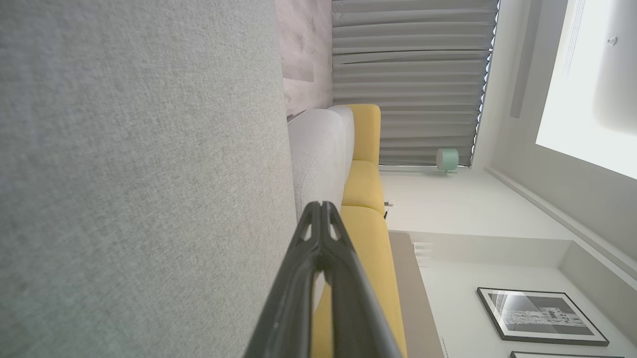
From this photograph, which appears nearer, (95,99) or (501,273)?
(95,99)

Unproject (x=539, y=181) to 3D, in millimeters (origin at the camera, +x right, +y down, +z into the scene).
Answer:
(2322, -79, 2470)

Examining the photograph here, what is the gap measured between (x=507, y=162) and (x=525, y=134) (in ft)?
1.36

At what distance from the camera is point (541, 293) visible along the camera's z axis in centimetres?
162.0

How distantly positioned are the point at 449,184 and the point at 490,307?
1669 millimetres

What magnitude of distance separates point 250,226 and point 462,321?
70.31 inches

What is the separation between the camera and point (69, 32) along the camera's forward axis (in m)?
0.09

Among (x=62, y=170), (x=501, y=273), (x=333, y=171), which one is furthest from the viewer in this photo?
(x=501, y=273)

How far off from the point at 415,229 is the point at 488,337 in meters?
0.85

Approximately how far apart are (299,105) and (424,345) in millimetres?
1633

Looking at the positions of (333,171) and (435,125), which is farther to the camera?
(435,125)

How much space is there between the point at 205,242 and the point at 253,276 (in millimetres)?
84

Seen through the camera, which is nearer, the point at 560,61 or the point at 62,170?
the point at 62,170

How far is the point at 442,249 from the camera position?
198.9 cm

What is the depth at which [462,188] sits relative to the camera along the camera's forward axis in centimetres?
281.9

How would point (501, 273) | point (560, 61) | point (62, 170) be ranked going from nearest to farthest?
point (62, 170), point (501, 273), point (560, 61)

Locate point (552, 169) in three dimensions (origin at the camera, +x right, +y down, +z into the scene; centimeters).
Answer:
(230.1, -19.1, 229.8)

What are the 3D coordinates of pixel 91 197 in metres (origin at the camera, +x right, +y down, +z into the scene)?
(-0.093, 0.003, 0.096)

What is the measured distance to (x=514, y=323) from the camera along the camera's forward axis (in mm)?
1423

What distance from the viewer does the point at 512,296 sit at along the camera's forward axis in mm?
1615

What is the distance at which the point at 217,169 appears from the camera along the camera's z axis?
6.94 inches

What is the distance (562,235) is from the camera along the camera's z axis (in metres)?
1.85

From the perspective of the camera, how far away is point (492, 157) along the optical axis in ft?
11.02
